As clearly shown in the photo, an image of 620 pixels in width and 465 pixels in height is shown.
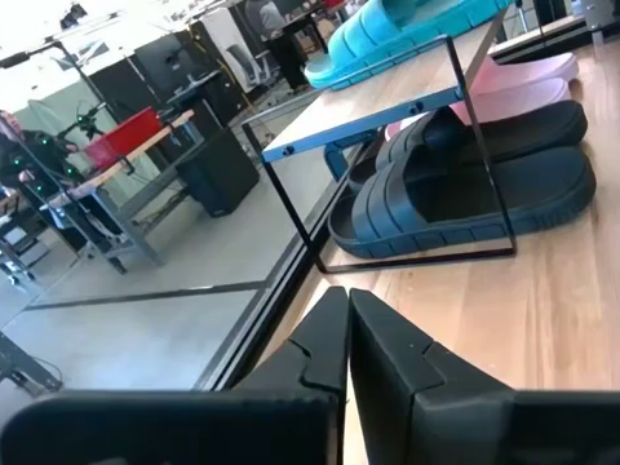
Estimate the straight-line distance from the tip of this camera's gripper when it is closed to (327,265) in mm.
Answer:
359

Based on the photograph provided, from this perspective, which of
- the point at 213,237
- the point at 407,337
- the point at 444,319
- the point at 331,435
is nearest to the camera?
the point at 331,435

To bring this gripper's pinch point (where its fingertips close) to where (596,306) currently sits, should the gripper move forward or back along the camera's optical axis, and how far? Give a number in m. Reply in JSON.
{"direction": "forward", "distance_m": 0.151}

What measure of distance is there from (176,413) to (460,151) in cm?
49.0

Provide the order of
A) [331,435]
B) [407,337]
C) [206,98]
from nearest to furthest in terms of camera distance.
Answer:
[331,435]
[407,337]
[206,98]

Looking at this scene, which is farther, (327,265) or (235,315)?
(235,315)

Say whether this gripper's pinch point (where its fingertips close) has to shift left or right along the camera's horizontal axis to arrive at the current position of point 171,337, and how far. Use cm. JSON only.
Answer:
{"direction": "left", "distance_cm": 79.3}

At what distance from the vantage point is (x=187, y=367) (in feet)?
6.624

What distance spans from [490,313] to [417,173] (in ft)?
0.665

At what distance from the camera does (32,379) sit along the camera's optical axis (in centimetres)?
253.8

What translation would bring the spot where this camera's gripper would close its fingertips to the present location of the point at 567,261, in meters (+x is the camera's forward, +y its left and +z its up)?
(0.192, -0.177, -0.001)

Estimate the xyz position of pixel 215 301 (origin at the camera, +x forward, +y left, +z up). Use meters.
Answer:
(2.445, 0.553, -0.404)

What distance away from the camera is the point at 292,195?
10.632 feet

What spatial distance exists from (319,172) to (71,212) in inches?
81.34

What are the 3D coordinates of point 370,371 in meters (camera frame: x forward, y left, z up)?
(0.081, -0.012, -0.027)

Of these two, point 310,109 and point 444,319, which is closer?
point 444,319

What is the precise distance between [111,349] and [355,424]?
2.728 m

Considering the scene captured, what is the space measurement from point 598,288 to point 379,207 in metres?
0.195

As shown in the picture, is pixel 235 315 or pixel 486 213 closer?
pixel 486 213

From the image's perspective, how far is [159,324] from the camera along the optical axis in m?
2.559

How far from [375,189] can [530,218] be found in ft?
0.482

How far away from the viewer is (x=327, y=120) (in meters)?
0.378

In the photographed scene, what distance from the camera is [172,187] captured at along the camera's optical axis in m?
3.933

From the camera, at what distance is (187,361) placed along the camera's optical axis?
2.064 metres

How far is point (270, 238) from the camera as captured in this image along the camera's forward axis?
109.76 inches

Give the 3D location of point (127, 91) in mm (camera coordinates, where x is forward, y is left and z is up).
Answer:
(3977, 1732, 1341)

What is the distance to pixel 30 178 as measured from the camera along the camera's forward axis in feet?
11.285
